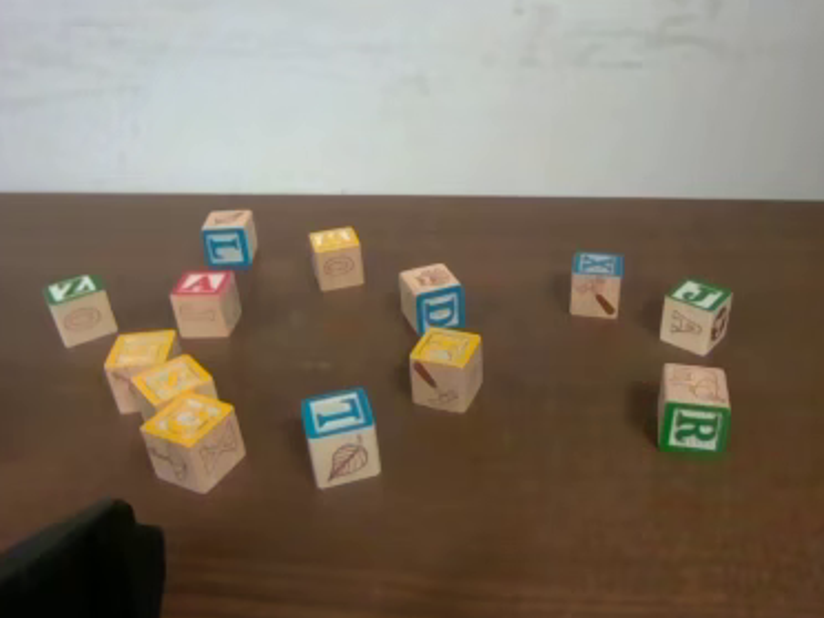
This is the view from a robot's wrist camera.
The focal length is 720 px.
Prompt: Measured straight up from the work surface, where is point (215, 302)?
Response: 2.3 cm

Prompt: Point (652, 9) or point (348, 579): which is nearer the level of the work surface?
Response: Point (348, 579)

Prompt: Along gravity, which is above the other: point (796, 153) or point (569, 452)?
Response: Point (796, 153)

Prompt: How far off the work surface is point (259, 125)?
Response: 6.2 cm

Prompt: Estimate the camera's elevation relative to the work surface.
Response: 24.5 cm

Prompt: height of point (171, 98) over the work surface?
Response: 8.6 cm

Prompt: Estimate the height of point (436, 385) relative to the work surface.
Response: 1.6 cm

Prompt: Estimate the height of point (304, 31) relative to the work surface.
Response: 13.9 cm

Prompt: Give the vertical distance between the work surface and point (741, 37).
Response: 13.6 cm

